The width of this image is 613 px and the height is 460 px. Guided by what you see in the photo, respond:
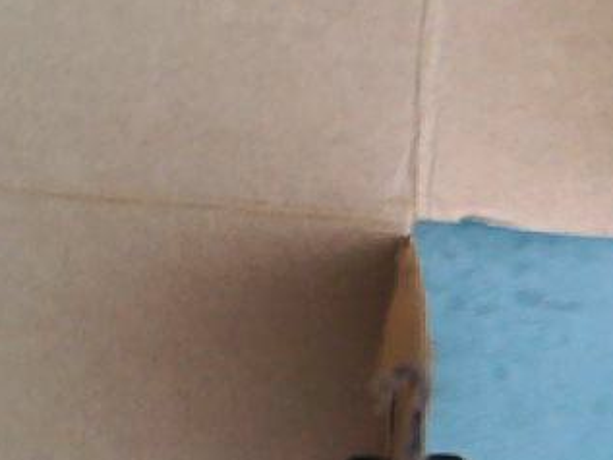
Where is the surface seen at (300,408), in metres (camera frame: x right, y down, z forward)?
(-0.001, 0.037, 0.199)

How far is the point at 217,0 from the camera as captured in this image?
0.624 feet

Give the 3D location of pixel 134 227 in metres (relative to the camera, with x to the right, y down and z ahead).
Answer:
(-0.033, 0.000, 0.191)

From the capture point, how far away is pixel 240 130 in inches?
7.60

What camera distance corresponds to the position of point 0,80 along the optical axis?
185 millimetres

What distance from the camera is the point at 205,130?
192 mm

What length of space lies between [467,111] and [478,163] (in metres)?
0.01

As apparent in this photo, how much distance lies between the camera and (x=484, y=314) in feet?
0.65

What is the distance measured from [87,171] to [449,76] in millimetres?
75

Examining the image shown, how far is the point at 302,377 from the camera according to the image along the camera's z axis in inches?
7.82

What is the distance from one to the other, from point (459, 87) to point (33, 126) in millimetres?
84

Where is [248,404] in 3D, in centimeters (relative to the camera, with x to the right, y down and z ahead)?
(-1.2, 3.6, 19.7)

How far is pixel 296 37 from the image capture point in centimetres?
19.3

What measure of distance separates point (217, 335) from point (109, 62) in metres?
0.06

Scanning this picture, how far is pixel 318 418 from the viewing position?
200 mm

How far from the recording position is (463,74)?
0.20 m

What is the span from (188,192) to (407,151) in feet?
0.15

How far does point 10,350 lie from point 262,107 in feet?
0.22
